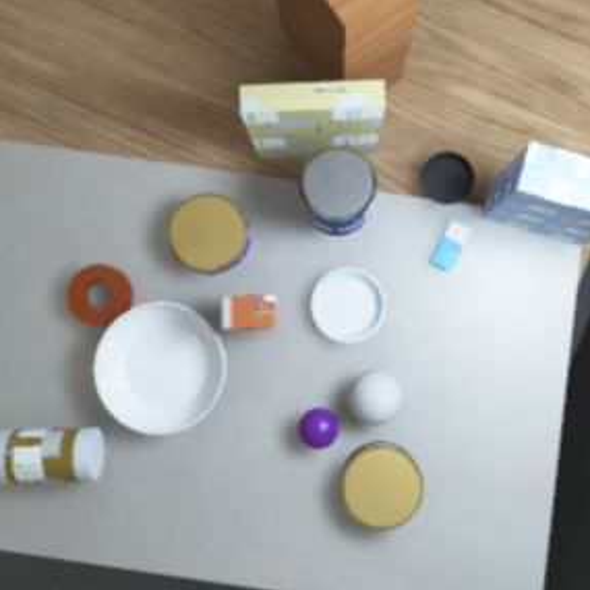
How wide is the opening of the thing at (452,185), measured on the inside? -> 5.6 centimetres
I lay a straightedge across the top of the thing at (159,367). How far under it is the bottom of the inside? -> 3.2 centimetres
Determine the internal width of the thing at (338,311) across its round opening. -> 7.3 centimetres
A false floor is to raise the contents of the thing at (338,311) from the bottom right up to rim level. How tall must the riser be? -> 1.1 centimetres
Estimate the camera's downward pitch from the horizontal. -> 86°
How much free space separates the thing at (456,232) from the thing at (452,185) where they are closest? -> 1.5 centimetres
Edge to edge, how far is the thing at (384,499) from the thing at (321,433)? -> 2.3 centimetres
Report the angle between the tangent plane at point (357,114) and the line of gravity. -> 2°
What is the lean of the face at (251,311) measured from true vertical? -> 90°
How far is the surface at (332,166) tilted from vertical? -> 90°
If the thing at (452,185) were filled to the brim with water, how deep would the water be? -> 1.7 centimetres
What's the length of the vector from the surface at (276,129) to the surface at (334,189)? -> 7.9 centimetres
